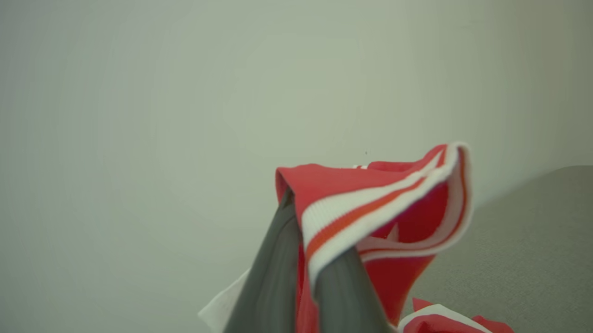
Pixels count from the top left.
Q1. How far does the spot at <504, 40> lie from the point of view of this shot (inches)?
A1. 19.5 inches

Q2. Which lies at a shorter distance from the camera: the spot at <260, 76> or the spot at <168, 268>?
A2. the spot at <260, 76>

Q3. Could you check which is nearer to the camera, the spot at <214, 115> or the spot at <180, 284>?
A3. the spot at <214, 115>

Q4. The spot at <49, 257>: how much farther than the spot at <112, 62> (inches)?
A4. 2.6 inches

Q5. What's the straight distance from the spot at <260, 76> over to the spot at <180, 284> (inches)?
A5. 19.1 inches

